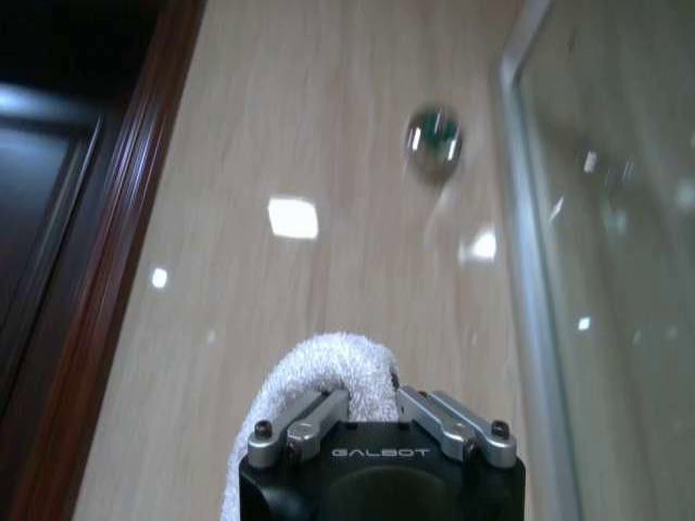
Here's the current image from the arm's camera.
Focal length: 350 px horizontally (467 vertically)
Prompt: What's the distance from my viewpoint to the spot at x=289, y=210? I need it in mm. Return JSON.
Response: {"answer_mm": 513}

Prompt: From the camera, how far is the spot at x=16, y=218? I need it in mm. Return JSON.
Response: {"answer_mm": 580}

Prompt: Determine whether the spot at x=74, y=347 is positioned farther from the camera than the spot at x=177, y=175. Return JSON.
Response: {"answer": false}

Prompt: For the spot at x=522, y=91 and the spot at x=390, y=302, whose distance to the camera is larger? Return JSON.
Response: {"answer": "spot at x=522, y=91"}

